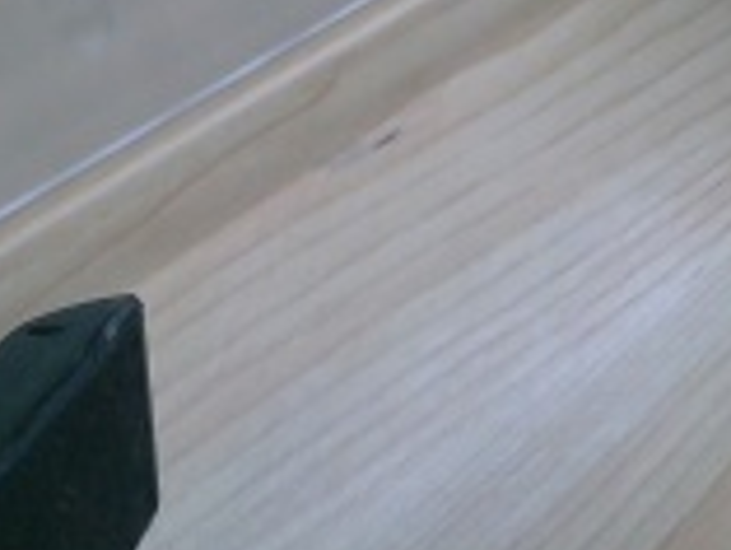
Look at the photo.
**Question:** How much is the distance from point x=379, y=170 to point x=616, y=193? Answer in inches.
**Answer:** 1.9 inches

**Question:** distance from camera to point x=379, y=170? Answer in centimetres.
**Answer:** 20.3 centimetres

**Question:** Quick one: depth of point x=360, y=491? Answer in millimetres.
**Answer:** 162 millimetres

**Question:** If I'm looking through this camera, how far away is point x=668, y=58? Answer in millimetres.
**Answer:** 217 millimetres

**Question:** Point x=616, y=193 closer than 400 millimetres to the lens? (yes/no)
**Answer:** Yes

